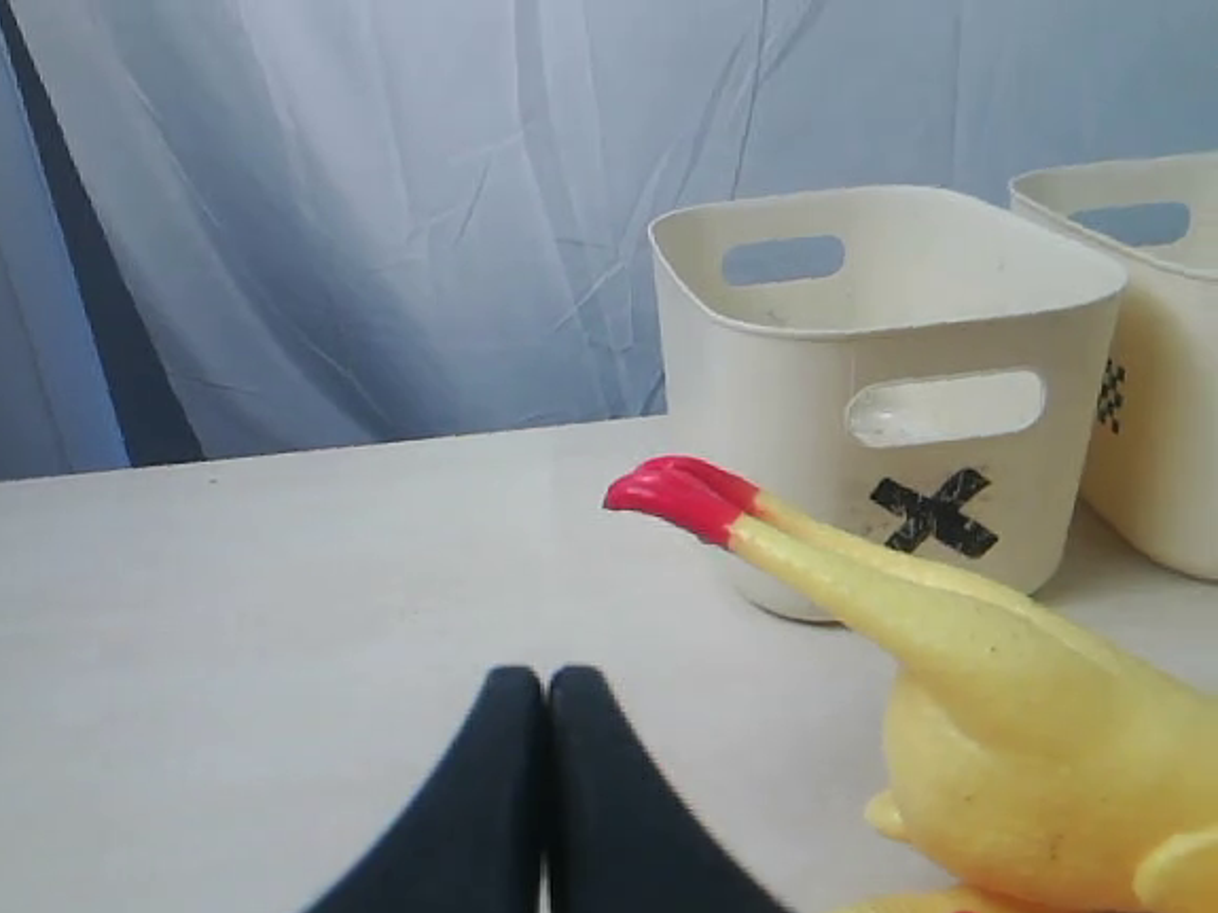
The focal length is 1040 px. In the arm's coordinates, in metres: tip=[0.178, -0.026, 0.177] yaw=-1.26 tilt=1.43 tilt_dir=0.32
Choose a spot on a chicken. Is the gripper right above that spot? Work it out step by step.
Chicken: pixel (1051, 761)
Going straight down, the gripper lands: below the image
Gap right in the image: about 0.125 m
Gap up in the image: about 0.110 m
Image right, in the arm's axes = (cos(yaw), sin(yaw)) = (cos(-1.26), sin(-1.26)) = (0.306, -0.952)
Image up, in the arm's axes = (-sin(yaw), cos(yaw)) = (0.952, 0.306)
Move = gap right * image right + gap up * image up = 0.125 * (0.306, -0.952) + 0.110 * (0.952, 0.306) = (0.143, -0.085) m
New position = tip + move = (0.178, -0.026) + (0.143, -0.085) = (0.321, -0.111) m
Distance to move = sqrt(0.143^2 + (-0.085)^2) = 0.166 m
Lined up (within 0.02 m)? 0.166 >= 0.02, so no
